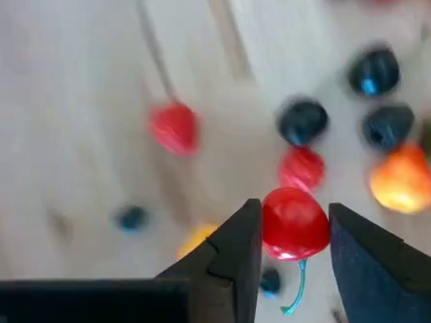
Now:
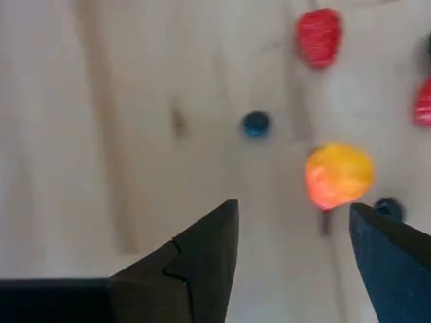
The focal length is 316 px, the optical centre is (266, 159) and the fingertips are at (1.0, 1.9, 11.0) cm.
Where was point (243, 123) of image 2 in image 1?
[121, 218]
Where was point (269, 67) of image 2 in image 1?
[137, 158]
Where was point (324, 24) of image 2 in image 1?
[174, 119]
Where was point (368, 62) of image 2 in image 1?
[231, 141]
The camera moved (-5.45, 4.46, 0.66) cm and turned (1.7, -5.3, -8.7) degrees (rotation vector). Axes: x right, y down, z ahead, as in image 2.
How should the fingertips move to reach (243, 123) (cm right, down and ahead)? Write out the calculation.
In image 1: (121, 218)
Lens distortion: small
Corrected for the turn = (121, 218) rotated by (-1.7, 5.3, 8.7) degrees = (147, 206)
Shift in x = 147 - 243 = -96 px
Pixels from centre = 147 - 266 = -119 px
Depth = (focal length * move right - pixels from centre * move ahead) / shift = (316 * (-5.45) - (-119) * 0.66) / (-96) = (-1722.2 - (-78.54)) / (-96) = -1643.66 / (-96) = 17.1 cm
Right of the camera = (x - centre x) * depth / focal length = (243 - 266) * 17.1 / 316 = -1.2 cm
Down from the camera = (y - centre y) * depth / focal length = (123 - 159) * 17.1 / 316 = -1.9 cm
Offset = (right, down, depth) - fingertips = (-1.2, -1.9, 17.1) - (1.0, 1.9, 11.0) = (-2.2, -3.8, 6.1) cm
Would closing now pinch that exact spot? no
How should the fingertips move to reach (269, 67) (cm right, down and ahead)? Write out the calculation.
In image 1: (137, 158)
Lens distortion: small
Corrected for the turn = (137, 158) rotated by (-1.7, 5.3, 8.7) degrees = (171, 151)
Shift in x = 171 - 269 = -98 px
Pixels from centre = 171 - 266 = -95 px
Depth = (focal length * move right - pixels from centre * move ahead) / shift = (316 * (-5.45) - (-95) * 0.66) / (-98) = (-1722.2 - (-62.7)) / (-98) = -1659.5 / (-98) = 16.9 cm
Right of the camera = (x - centre x) * depth / focal length = (269 - 266) * 16.9 / 316 = 0.2 cm
Down from the camera = (y - centre y) * depth / focal length = (67 - 159) * 16.9 / 316 = -4.9 cm
Offset = (right, down, depth) - fingertips = (0.2, -4.9, 16.9) - (1.0, 1.9, 11.0) = (-0.8, -6.8, 5.9) cm
Would closing now pinch that exact spot? no
